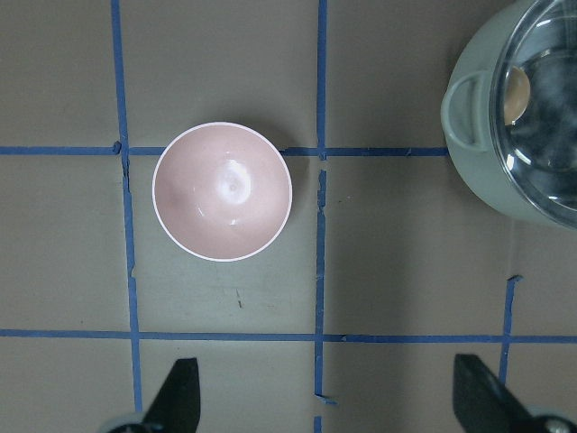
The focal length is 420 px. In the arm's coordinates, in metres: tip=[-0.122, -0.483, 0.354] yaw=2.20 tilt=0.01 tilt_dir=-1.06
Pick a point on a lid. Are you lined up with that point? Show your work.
Lid: at (534, 95)
Where the gripper would land: (307, 231)
Offset right in the picture ~ 0.242 m
Offset up in the picture ~ 0.150 m
Picture right, in the arm's axes = (cos(yaw), sin(yaw)) = (cos(2.20), sin(2.20)) = (-0.589, 0.808)
Picture up, in the arm's axes = (-sin(yaw), cos(yaw)) = (-0.808, -0.589)
Move = offset right * picture right + offset up * picture up = 0.242 * (-0.589, 0.808) + 0.150 * (-0.808, -0.589) = (-0.264, 0.107) m
New position = tip + move = (-0.122, -0.483) + (-0.264, 0.107) = (-0.386, -0.376) m
Length of the move = sqrt((-0.264)**2 + 0.107**2) = 0.285 m
Lined up (within 0.02 m)? 0.285 >= 0.02, so no
